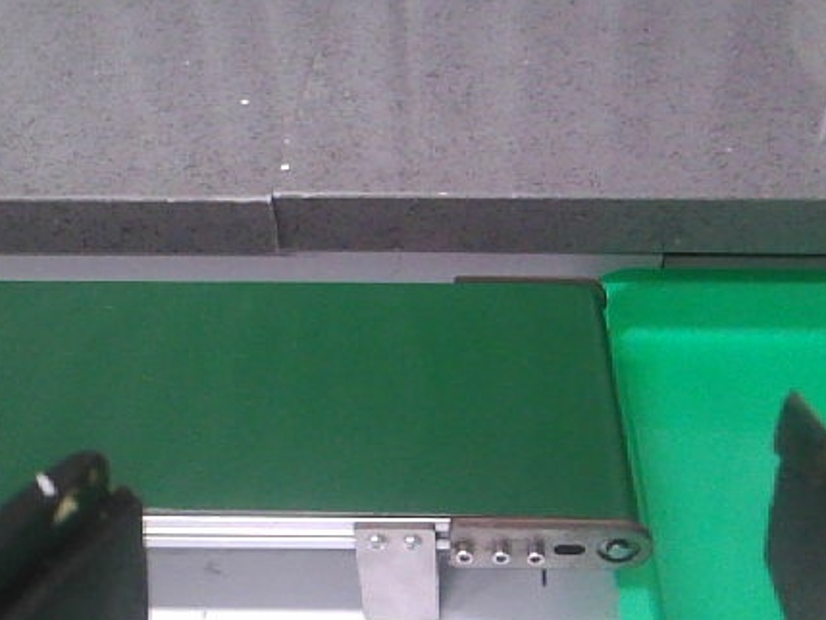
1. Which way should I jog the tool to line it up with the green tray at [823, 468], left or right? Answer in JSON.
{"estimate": "right"}
